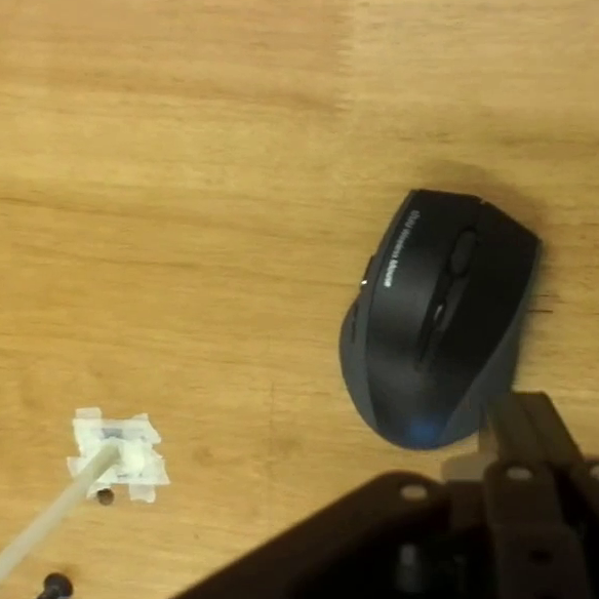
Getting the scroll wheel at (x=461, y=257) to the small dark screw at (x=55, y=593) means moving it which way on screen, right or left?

Left

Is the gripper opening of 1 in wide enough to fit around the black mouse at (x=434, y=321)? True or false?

False

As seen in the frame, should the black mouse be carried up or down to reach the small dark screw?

Down

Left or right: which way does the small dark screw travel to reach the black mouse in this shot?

Right

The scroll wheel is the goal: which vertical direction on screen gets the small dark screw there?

Up

